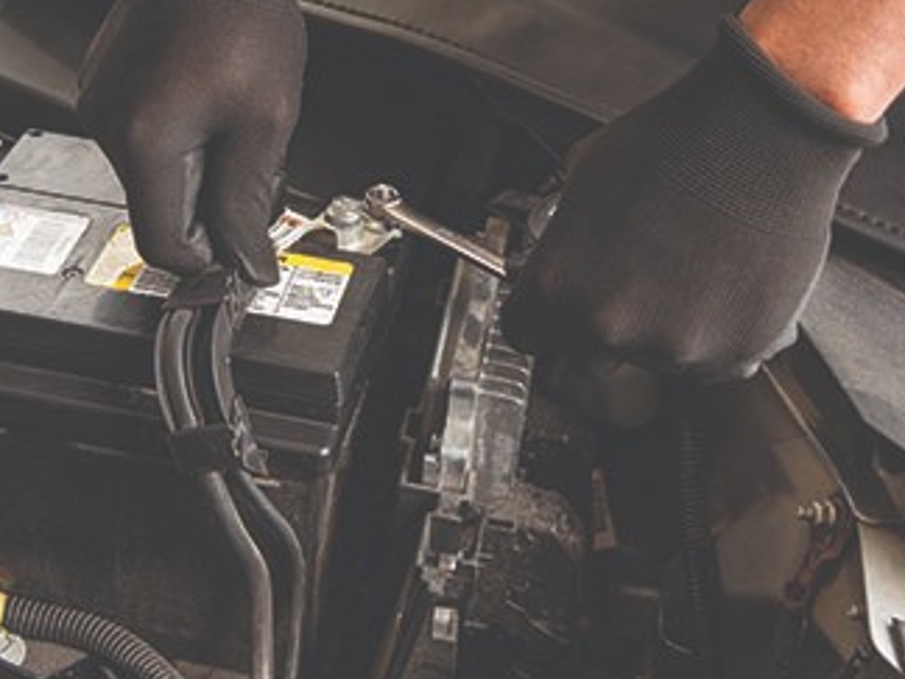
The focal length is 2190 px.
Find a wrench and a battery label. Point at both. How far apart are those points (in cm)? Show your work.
Wrench: pixel (431, 230), depth ≈ 96.8 cm
Battery label: pixel (280, 300), depth ≈ 93.5 cm
Difference across the image ≈ 7.2 cm
Depth difference = 96.8 - 93.5 = 3.3 cm
Straight-line distance = √(difference across the image² + depth difference²) = √(7.2² + 3.3²) = 7.9 cm
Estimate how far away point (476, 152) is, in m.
1.103
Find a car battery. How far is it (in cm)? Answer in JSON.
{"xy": [76, 400], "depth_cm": 91.3}
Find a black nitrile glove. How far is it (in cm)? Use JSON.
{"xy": [202, 76], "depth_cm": 93.3}
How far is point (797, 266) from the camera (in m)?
0.884
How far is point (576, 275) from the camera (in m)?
0.896
